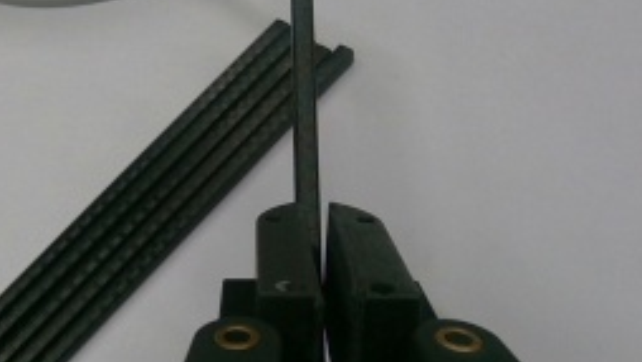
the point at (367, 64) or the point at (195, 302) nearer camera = The point at (195, 302).
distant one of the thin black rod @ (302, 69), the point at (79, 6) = The point at (79, 6).
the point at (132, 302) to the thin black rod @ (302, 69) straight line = 79 millimetres.
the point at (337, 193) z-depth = 167 millimetres.
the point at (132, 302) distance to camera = 148 millimetres.
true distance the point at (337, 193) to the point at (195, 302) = 53 millimetres.
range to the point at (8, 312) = 142 millimetres.
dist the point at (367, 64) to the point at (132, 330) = 117 millimetres.
